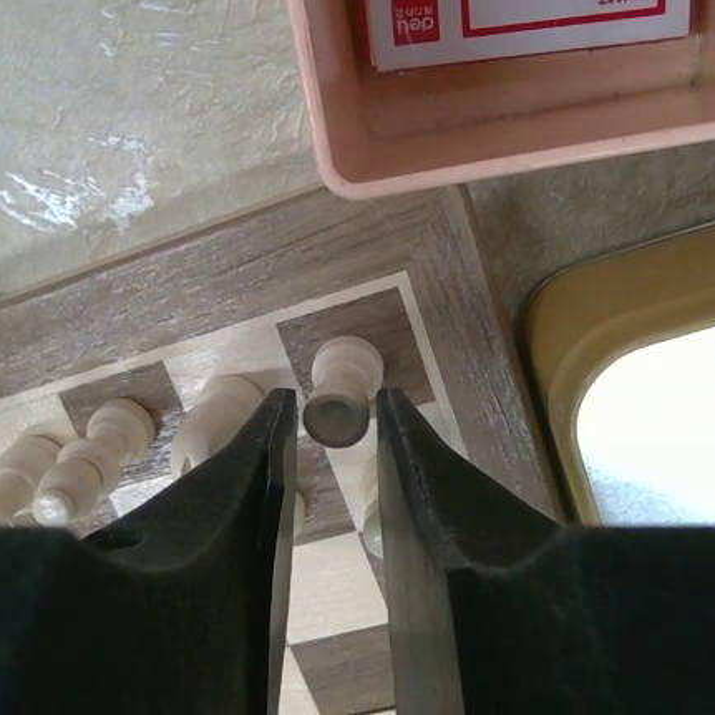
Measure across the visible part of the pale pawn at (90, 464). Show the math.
Real span ~ 1.4 cm
Edges: (68, 444), (116, 488)
Span in the image = sqrt((116 - 68)**2 + (488 - 444)**2) = 65 px
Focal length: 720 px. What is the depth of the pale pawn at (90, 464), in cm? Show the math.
Distance = focal length * real span / span in the image = 720 * 1.4 / 65 = 15.5 cm
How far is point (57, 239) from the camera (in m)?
0.198
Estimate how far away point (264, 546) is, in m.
0.098
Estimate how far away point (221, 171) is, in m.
0.188
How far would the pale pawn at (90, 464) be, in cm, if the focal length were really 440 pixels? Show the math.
Distance = focal length * real span / span in the image = 440 * 1.4 / 65 = 9.5 cm
